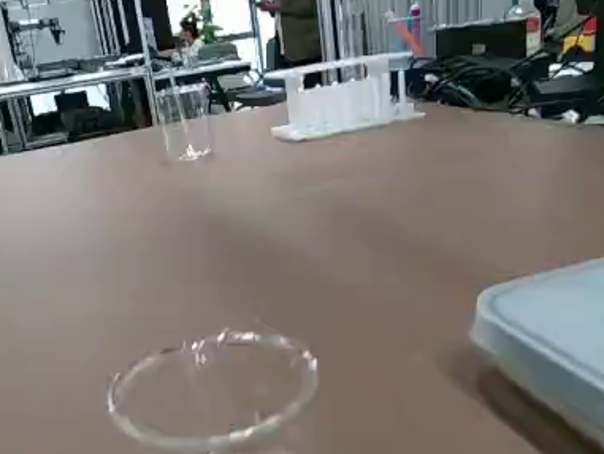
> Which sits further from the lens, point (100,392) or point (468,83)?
Point (468,83).
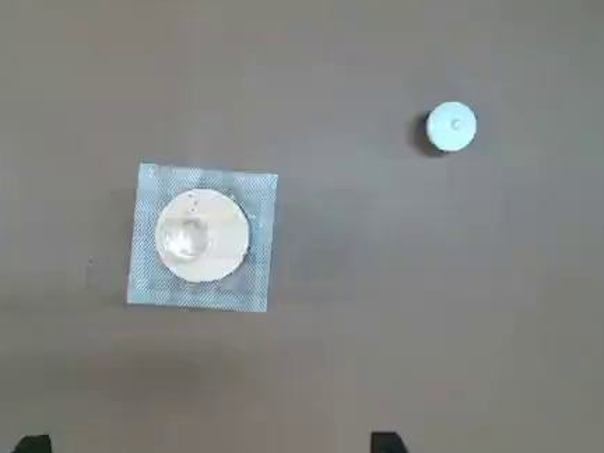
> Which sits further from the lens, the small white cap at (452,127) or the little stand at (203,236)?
The small white cap.
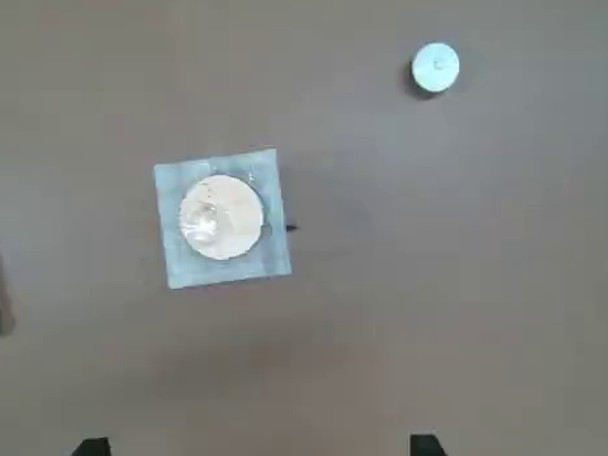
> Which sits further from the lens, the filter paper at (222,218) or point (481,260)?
Point (481,260).
